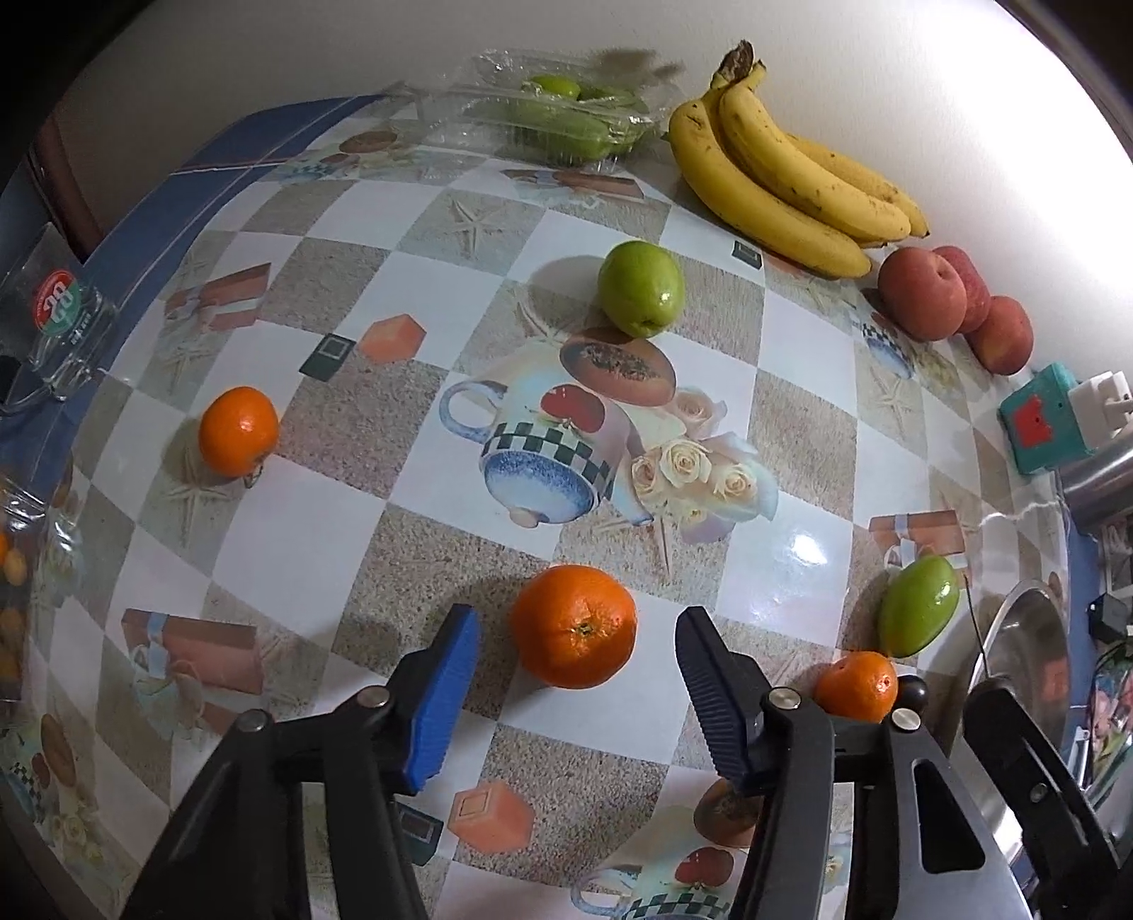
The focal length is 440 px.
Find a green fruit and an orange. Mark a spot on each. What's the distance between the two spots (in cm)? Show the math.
Green fruit: at (639, 276), depth: about 16.5 cm
Orange: at (572, 618), depth: about 12.1 cm
Gap in the image plane: about 13.1 cm
Depth gap = 16.5 - 12.1 = 4.4 cm
Total distance = sqrt(gap in the image plane^2 + depth gap^2) = sqrt(13.1^2 + 4.4^2) = 13.8 cm
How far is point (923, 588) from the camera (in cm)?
14.5
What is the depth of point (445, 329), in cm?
18.3
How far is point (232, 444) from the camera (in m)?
0.13
